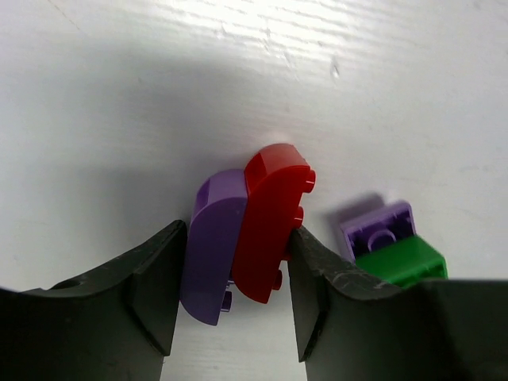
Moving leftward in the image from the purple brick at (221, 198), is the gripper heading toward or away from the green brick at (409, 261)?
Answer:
Away from.
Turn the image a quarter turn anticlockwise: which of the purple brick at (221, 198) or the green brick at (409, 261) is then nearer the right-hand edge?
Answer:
The green brick.
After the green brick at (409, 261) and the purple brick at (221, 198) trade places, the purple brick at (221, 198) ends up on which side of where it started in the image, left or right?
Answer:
Right.
